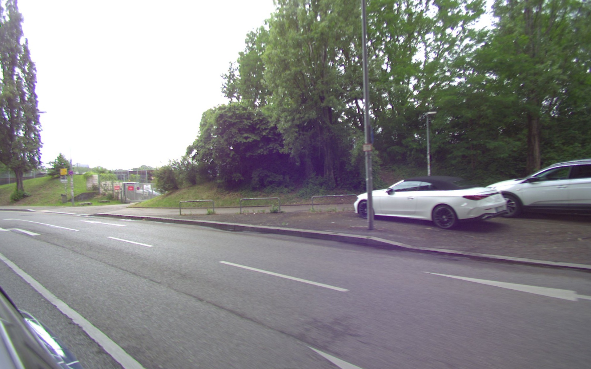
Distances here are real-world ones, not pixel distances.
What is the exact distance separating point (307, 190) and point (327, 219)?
24.3ft

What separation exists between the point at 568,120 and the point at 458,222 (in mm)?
18127

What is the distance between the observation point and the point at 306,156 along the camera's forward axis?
21.6m

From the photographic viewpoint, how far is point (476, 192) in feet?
26.8

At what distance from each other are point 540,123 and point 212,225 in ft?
56.5

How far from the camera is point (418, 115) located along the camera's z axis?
2387 cm

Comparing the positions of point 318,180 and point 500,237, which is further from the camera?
point 318,180

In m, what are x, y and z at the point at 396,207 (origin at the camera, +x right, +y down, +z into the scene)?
(3.39, 0.76, 9.83)

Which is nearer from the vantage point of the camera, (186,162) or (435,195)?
(435,195)

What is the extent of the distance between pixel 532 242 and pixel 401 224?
331 centimetres

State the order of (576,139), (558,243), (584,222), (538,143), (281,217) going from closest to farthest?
(558,243)
(584,222)
(281,217)
(538,143)
(576,139)

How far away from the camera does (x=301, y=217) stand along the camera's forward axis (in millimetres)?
12231

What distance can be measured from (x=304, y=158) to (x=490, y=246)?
50.7 feet

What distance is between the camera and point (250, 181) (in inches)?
810

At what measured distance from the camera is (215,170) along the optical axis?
23.2 meters

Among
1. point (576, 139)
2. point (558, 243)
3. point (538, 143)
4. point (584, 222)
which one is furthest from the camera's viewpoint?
point (576, 139)

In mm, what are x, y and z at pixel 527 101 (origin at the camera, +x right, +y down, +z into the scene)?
(11347, -3840, 14759)

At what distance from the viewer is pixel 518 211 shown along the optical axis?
9276mm

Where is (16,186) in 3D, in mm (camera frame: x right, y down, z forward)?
(-39700, 412, 44452)

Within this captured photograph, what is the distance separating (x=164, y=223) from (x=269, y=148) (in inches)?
309

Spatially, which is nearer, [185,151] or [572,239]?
[572,239]

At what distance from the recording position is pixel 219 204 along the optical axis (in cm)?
1881

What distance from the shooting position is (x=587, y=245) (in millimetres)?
6292
